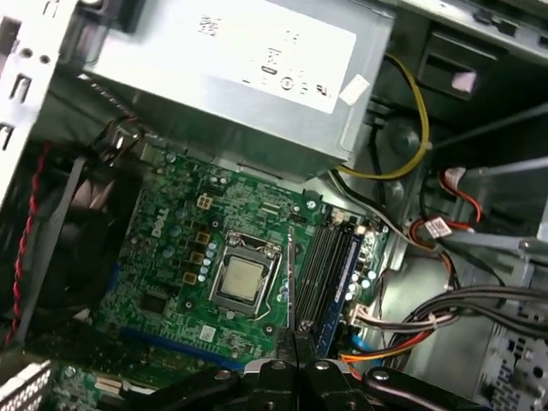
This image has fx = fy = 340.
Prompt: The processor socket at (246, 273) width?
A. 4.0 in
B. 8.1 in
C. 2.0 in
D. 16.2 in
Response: C.

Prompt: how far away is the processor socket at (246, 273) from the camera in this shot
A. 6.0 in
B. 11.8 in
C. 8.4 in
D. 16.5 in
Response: B.

